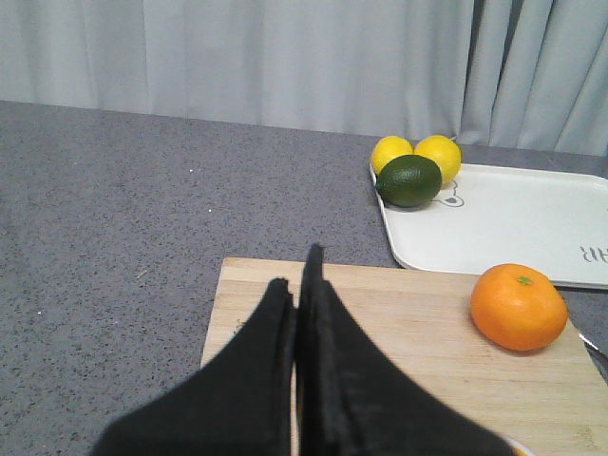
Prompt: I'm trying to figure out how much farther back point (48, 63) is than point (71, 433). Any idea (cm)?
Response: approximately 41.4cm

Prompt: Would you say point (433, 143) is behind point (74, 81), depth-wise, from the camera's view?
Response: no

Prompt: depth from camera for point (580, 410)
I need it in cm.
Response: approximately 35.3cm

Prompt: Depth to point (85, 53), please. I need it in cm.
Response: approximately 72.3cm

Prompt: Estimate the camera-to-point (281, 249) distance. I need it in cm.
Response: approximately 50.9cm

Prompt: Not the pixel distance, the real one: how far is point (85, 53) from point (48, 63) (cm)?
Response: approximately 6.3cm

